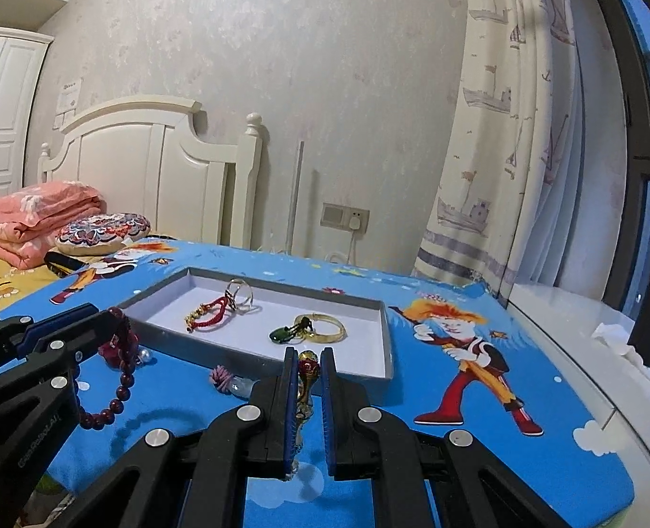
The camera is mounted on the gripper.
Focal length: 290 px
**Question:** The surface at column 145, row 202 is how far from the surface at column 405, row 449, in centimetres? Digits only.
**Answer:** 137.9

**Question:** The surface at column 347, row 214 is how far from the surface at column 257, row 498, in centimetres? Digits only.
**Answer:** 102.0

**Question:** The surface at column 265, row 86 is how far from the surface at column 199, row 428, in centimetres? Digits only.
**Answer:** 117.4

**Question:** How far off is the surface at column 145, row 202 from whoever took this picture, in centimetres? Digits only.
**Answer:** 111.7

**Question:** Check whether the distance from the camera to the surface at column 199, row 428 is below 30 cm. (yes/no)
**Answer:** Yes

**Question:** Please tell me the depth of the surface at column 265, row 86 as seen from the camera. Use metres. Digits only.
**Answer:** 0.997

